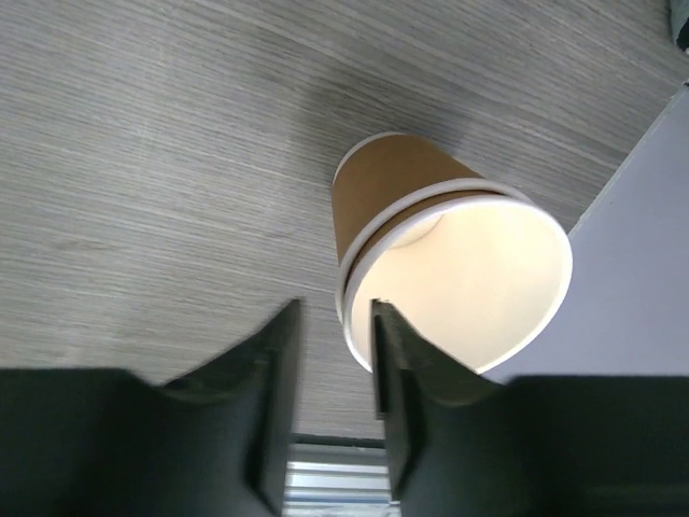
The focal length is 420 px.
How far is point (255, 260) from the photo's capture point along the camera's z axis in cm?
25.3

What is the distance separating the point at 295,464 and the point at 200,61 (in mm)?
345

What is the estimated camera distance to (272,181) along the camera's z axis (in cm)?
22.7

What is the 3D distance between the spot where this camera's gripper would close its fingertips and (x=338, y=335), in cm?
15.8

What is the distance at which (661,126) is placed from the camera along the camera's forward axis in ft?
0.827

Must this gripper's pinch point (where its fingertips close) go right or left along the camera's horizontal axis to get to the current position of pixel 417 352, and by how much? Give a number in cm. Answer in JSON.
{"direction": "right", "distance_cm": 1.9}

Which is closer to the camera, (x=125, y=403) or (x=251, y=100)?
(x=125, y=403)

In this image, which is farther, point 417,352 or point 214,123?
point 214,123

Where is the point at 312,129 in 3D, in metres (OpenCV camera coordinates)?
(-0.017, -0.065, 0.215)

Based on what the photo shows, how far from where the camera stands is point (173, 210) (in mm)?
226

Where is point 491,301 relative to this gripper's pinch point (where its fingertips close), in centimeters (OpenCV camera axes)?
(6.8, 0.1, 3.8)

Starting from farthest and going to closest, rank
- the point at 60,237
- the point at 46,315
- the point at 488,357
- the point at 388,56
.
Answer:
the point at 46,315 > the point at 60,237 > the point at 388,56 > the point at 488,357

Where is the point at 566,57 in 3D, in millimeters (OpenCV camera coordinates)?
(115, -104, 217)

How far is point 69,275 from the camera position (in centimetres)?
23.6

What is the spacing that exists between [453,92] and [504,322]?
0.393ft

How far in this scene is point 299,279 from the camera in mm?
268

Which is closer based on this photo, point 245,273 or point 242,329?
point 245,273

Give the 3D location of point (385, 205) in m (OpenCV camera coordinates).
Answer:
(0.014, -0.018, 0.147)

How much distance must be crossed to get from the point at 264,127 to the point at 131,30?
0.068 m

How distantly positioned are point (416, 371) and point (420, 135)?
0.172m

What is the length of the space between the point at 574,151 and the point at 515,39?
8.2 centimetres

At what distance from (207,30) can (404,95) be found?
9.7 centimetres

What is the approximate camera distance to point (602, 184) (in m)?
0.269

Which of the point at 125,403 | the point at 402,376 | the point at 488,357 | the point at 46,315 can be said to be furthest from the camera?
the point at 46,315

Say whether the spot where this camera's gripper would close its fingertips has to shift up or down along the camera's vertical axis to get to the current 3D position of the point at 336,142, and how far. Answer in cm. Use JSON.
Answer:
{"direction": "up", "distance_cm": 7.8}

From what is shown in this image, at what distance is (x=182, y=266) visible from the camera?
0.808 ft

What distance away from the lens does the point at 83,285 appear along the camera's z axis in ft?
0.793
